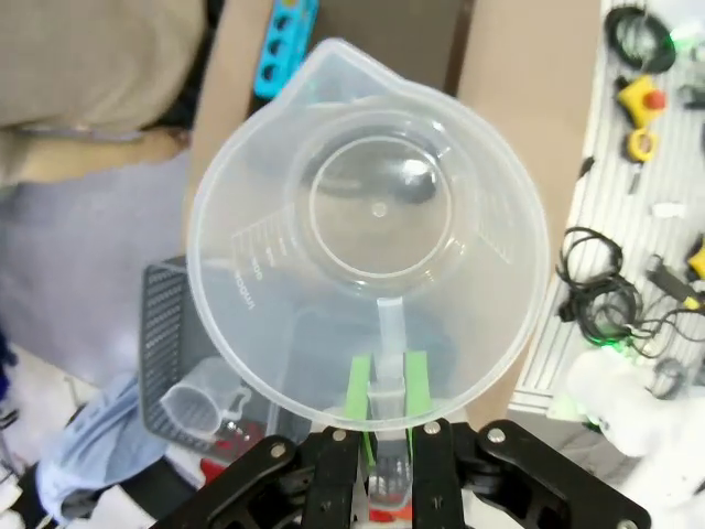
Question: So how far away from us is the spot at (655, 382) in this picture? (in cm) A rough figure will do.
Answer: Roughly 74 centimetres from the viewpoint.

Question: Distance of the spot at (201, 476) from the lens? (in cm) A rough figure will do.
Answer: I'd say 186 centimetres.

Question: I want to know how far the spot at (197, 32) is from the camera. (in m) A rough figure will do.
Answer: Roughly 0.57 metres from the viewpoint.

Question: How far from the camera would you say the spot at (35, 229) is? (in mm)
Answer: About 1690 millimetres from the camera.

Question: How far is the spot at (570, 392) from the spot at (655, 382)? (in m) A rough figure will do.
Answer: Somewhere around 0.26 metres.

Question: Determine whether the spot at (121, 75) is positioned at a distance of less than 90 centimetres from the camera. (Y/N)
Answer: Y

